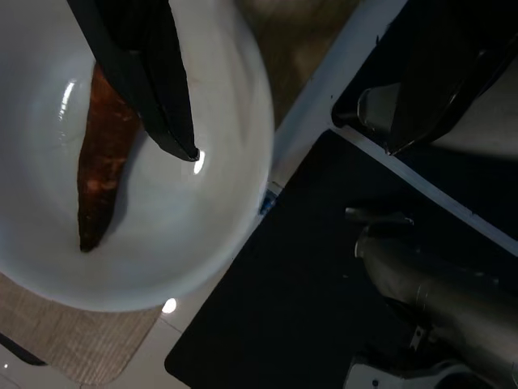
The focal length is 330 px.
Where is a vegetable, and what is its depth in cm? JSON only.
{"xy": [101, 162], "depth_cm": 16.6}
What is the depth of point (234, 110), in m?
0.16
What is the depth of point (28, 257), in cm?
15.9
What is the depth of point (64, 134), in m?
0.18
